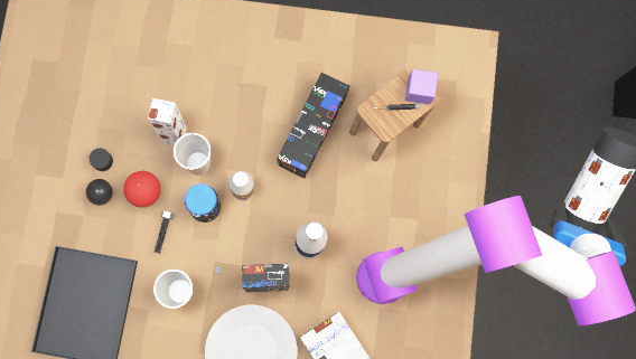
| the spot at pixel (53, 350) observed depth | 146 cm |
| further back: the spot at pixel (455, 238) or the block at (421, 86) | the block at (421, 86) |
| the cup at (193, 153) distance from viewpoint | 156 cm |
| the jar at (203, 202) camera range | 144 cm |
